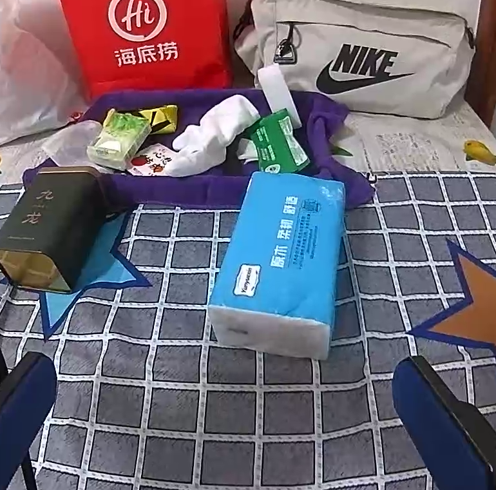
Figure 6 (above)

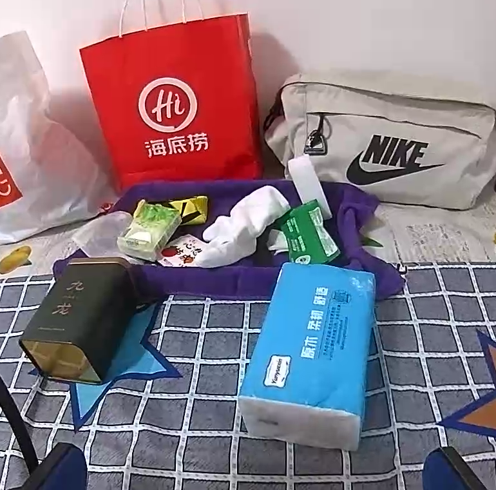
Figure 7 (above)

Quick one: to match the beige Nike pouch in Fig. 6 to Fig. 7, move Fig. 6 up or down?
down
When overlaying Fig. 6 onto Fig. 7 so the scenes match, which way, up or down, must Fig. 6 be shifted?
down
